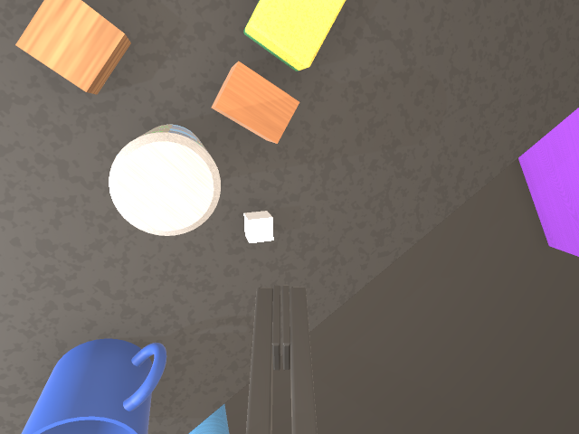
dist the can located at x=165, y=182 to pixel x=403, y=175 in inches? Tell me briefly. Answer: The can located at x=165, y=182 and pixel x=403, y=175 are 10.7 inches apart.
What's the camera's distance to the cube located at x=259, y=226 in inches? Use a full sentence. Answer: The z-distance from the camera to the cube located at x=259, y=226 is 12.0 inches.
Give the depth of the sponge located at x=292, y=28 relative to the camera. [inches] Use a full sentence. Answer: The depth at the sponge located at x=292, y=28 is 10.2 inches.
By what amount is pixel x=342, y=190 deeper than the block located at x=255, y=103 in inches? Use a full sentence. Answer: The additional distance from the camera to pixel x=342, y=190, beyond the block located at x=255, y=103, is 3.4 inches.
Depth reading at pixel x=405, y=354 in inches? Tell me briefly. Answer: Pixel x=405, y=354 has a depth from the camera of 62.7 inches.
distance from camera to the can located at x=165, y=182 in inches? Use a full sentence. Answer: Measured from the camera, the can located at x=165, y=182 is 6.5 inches away.
